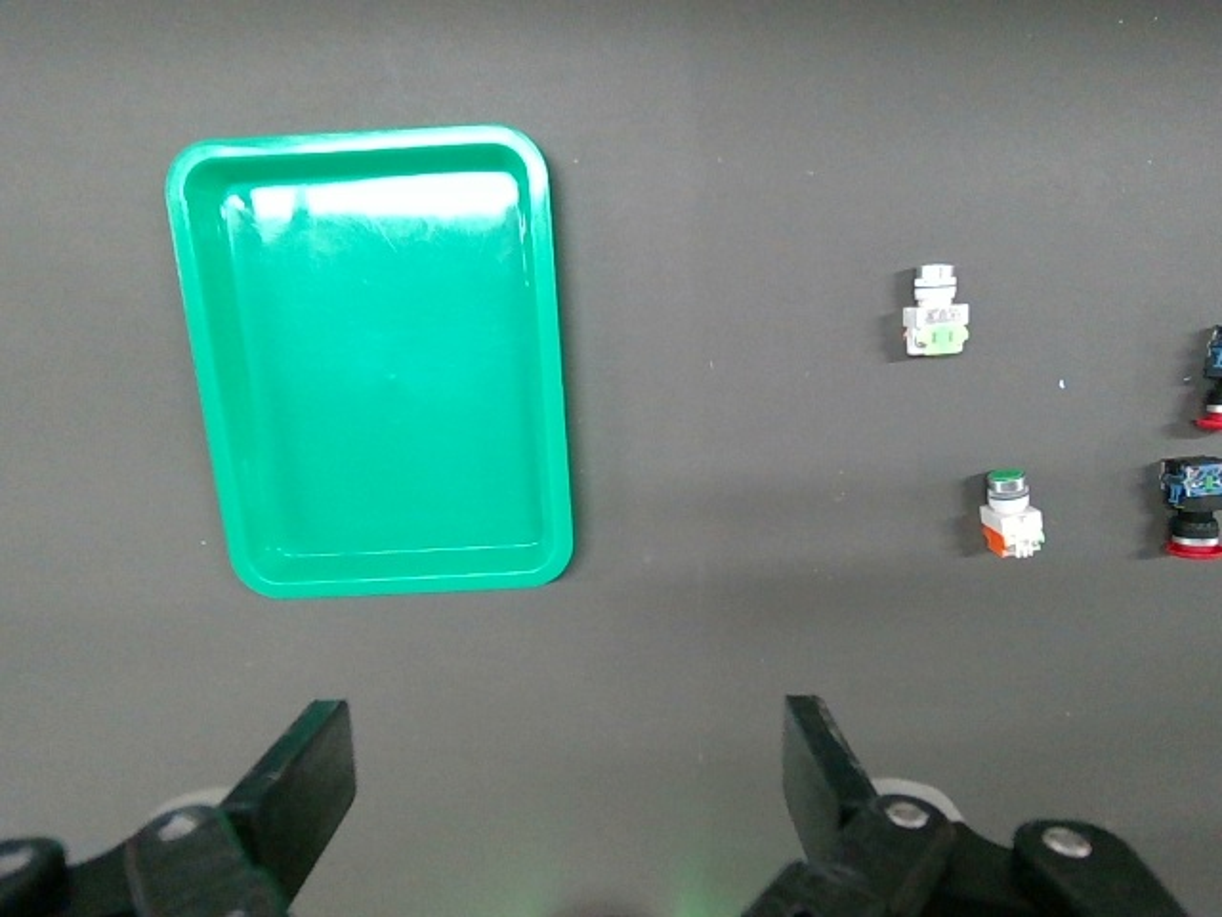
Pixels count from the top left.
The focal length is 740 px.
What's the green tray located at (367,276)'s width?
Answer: 26.6 cm.
